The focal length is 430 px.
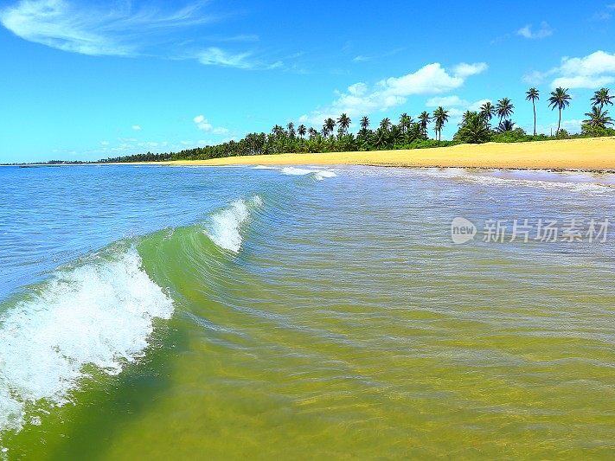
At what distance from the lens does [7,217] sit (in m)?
15.9

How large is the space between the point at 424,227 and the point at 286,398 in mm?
8771

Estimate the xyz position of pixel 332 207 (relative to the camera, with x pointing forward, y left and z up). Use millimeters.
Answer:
(17281, -995, 933)

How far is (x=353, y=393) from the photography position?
11.9ft

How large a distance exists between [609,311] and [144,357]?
5.37 meters

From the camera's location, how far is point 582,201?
16.9 m

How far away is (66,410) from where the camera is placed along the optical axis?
11.2 feet

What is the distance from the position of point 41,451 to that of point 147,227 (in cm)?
953

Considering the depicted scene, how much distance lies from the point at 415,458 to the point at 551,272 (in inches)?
211

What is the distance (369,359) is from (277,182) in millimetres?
28650

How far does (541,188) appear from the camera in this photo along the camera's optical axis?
2195 cm

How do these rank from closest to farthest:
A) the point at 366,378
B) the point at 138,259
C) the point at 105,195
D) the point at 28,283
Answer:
1. the point at 366,378
2. the point at 28,283
3. the point at 138,259
4. the point at 105,195

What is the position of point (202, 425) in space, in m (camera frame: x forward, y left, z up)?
(3.25, 0.80, -1.48)

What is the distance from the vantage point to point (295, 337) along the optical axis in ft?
15.7

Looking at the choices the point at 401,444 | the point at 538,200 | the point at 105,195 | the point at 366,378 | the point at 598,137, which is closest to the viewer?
the point at 401,444

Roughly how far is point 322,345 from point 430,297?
2.03 metres

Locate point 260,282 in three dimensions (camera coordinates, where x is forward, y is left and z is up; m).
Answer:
(7.04, 0.77, -0.85)

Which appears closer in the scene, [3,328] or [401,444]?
[401,444]

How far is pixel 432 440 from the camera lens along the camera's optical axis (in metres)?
3.03

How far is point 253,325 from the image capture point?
17.1ft

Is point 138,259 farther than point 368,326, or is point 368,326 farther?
point 138,259

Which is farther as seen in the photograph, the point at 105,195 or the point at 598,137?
the point at 598,137

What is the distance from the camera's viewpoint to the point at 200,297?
641 cm
